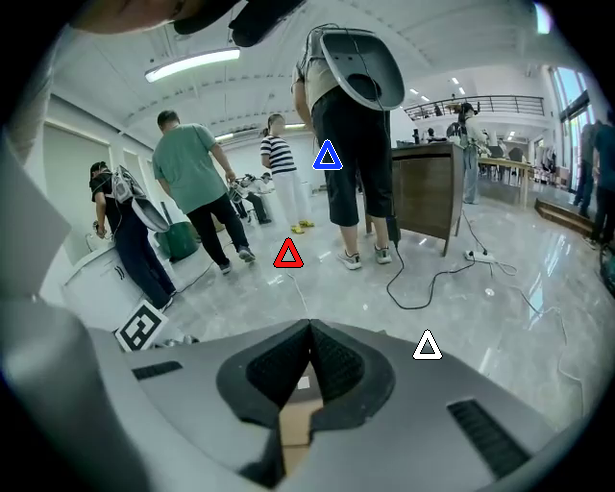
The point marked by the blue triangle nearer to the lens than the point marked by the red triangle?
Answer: Yep
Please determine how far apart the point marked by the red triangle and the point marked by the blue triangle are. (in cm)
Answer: 96.8 centimetres
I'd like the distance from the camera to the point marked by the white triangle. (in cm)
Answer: 41.3 centimetres
